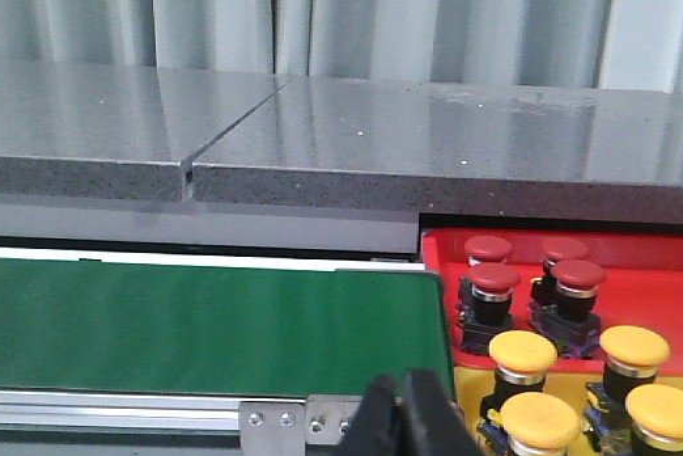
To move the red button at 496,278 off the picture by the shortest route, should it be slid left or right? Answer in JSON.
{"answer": "right"}
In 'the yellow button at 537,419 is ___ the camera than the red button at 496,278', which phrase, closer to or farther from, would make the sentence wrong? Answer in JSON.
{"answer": "farther from"}
